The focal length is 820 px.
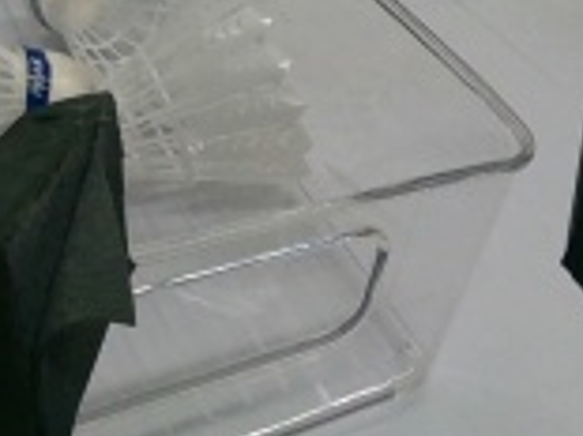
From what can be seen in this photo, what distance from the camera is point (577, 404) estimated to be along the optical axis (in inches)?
8.55

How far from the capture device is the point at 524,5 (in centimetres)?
39.0

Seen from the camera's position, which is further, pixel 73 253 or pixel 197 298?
pixel 197 298

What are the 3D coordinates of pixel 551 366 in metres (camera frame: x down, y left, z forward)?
(0.041, -0.072, 0.225)

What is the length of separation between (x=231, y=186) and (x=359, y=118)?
2.12 inches

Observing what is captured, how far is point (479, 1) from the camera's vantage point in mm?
387

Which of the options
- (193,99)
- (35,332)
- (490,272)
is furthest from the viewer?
(490,272)

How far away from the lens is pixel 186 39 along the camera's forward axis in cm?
22.1

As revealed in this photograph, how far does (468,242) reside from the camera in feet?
0.57

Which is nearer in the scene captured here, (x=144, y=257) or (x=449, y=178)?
(x=144, y=257)

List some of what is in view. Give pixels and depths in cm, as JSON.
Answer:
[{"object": "shuttlecocks", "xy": [62, 65], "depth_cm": 24.3}]

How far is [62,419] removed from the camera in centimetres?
8.6

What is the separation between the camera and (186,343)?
150 mm

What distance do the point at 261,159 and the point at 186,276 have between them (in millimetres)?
109

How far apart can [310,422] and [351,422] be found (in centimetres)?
1.2

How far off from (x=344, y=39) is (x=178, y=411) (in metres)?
0.11

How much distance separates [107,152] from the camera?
10.1 cm

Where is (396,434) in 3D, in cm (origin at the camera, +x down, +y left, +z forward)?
(5.3, -2.6, 20.1)
